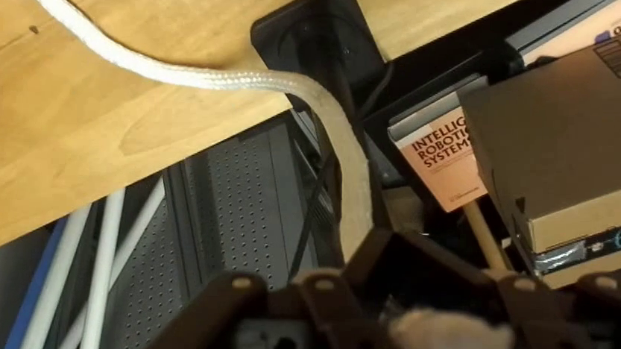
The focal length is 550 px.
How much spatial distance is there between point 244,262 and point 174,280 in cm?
18.3

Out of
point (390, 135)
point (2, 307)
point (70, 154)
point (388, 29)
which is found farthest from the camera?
point (2, 307)

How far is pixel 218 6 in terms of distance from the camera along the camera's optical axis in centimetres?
37.3

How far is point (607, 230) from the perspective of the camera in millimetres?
681

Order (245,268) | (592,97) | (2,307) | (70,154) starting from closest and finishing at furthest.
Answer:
1. (70,154)
2. (592,97)
3. (245,268)
4. (2,307)

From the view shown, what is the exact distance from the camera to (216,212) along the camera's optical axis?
4.315 feet

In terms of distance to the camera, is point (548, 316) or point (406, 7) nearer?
point (548, 316)

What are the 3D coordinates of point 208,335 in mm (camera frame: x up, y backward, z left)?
(-30, -102, 19)

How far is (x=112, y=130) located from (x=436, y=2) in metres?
0.267

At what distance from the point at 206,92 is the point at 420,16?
6.65 inches

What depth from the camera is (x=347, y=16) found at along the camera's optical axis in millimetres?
382

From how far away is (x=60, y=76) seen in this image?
15.48 inches

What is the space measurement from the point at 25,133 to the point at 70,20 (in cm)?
11.4

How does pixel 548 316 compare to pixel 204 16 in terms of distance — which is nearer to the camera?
pixel 548 316

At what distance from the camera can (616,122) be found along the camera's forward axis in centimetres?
71.8

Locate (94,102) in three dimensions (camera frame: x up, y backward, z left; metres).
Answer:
(0.055, -0.414, 0.165)

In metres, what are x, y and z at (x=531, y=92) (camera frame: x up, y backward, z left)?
(0.124, -0.847, -0.335)

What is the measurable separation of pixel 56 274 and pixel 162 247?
35.2cm

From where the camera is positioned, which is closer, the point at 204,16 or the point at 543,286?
the point at 543,286

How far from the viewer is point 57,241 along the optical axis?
1412 mm

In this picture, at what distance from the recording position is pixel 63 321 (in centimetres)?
120.0

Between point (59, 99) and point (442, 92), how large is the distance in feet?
2.214

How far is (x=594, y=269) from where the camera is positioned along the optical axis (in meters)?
0.749
